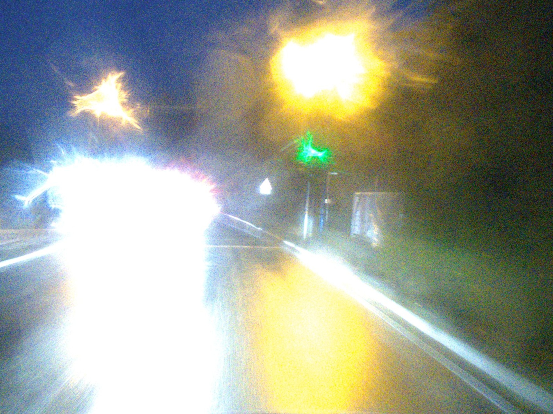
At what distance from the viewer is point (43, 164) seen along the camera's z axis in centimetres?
2683

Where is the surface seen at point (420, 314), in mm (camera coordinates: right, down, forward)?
(1883, 1338, 7339)

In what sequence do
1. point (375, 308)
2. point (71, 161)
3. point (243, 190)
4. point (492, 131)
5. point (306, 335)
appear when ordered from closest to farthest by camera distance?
point (306, 335) → point (492, 131) → point (375, 308) → point (71, 161) → point (243, 190)

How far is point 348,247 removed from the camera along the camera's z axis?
684 inches

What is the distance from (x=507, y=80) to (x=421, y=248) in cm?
467

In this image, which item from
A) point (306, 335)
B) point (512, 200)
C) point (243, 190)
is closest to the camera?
point (306, 335)

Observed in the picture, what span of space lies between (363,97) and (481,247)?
29557 millimetres

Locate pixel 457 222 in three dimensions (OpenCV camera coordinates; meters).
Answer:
(3.09, 0.25, 9.58)

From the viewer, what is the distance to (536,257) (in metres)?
6.35

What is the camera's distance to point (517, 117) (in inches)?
277

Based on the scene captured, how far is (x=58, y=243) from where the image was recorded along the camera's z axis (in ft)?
56.7

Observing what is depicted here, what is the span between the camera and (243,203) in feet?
134

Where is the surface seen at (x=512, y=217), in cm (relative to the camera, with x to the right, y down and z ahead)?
(309, 13, 737)

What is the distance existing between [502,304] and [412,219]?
4.09m

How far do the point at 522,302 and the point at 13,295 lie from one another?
25.1ft

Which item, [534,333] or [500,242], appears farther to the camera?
[500,242]

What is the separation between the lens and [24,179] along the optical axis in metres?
26.4

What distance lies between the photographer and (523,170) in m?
7.21

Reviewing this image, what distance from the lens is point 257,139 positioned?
40.7 metres

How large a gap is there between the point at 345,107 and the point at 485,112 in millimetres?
31258

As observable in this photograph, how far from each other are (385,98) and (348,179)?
183 inches

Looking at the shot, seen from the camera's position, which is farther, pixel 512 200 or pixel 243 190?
pixel 243 190

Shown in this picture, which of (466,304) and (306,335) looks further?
(466,304)
